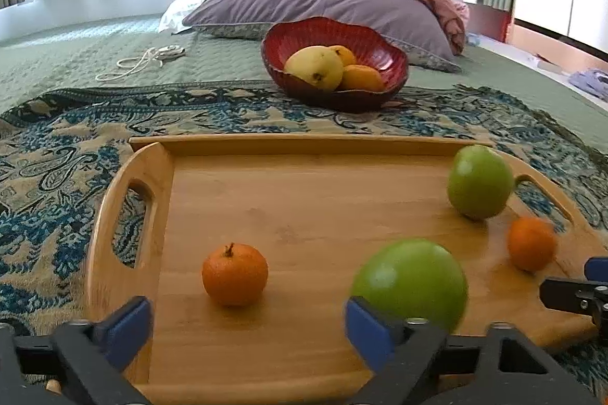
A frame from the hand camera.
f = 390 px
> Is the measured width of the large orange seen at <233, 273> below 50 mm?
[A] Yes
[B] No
[A]
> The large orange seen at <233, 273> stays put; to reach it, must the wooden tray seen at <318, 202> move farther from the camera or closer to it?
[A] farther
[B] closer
[B]
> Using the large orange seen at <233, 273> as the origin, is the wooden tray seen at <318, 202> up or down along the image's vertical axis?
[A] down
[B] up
[B]
